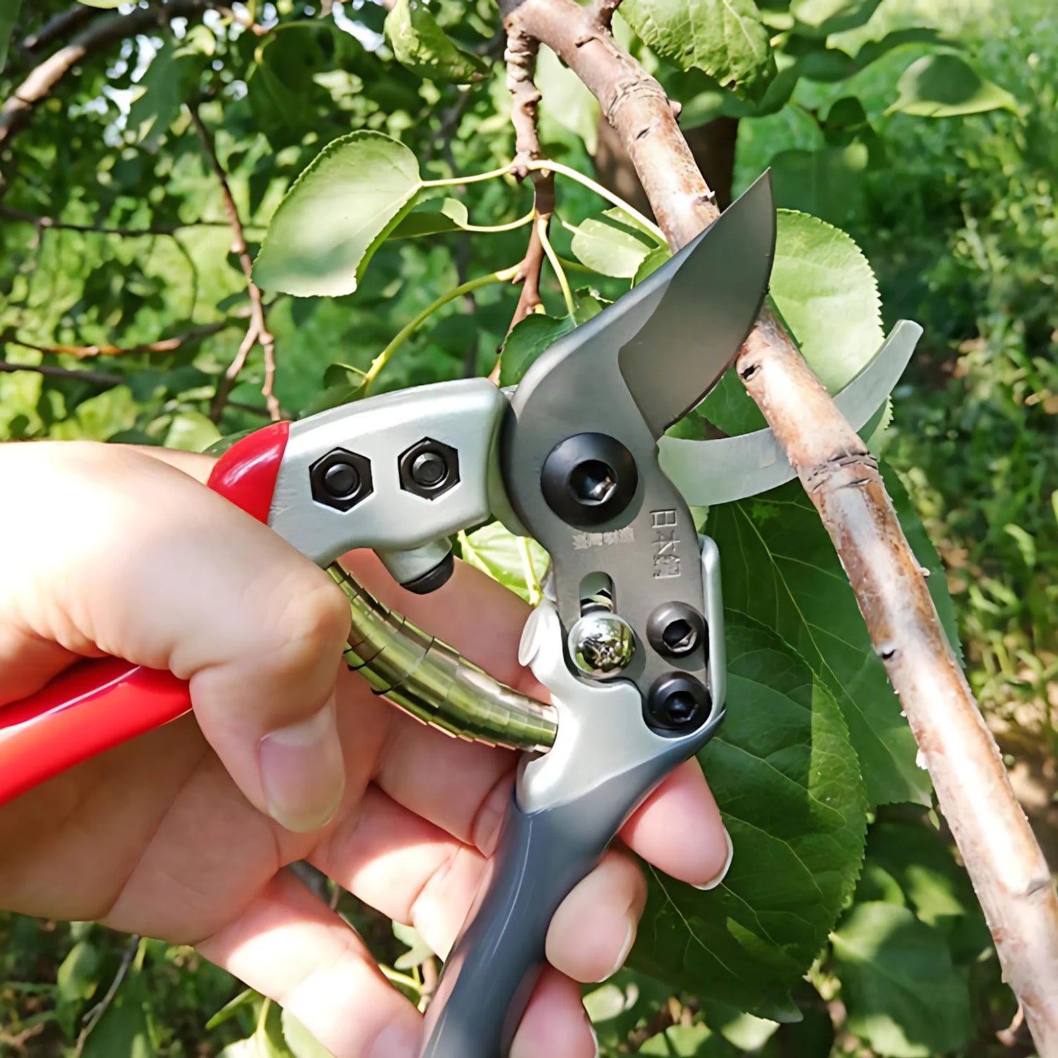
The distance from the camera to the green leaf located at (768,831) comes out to 11.2 in.
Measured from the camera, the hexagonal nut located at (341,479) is 9.9 in away.
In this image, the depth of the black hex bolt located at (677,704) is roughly 10.5 in.
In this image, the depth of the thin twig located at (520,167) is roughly 12.2 in.
